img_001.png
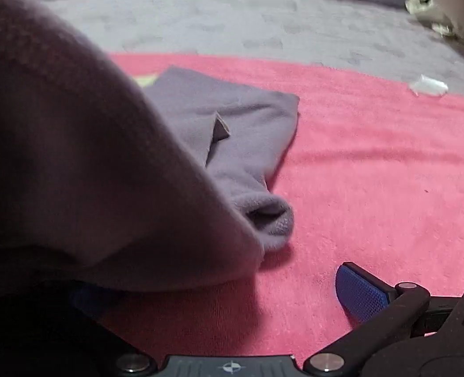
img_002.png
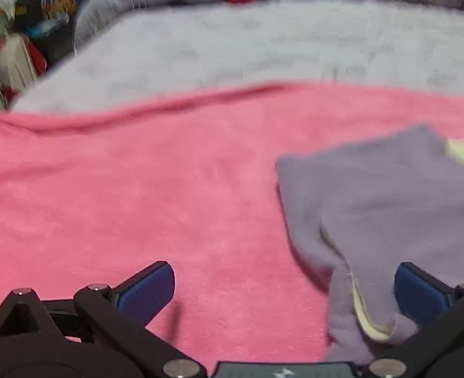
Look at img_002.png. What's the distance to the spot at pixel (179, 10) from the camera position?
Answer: ~72.6 centimetres
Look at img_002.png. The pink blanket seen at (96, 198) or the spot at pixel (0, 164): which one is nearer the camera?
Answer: the pink blanket seen at (96, 198)
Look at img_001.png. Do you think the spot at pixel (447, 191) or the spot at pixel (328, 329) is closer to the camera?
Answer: the spot at pixel (328, 329)
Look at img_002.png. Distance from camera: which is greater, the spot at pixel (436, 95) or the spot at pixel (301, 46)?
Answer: the spot at pixel (301, 46)
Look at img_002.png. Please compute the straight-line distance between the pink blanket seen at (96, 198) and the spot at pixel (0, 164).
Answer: ~13.3 centimetres
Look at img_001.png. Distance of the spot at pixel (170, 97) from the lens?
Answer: ~27.8 centimetres
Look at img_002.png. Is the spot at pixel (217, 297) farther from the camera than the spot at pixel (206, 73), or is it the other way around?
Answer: the spot at pixel (206, 73)
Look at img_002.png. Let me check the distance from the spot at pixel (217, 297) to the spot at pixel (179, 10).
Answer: ~73.1 centimetres
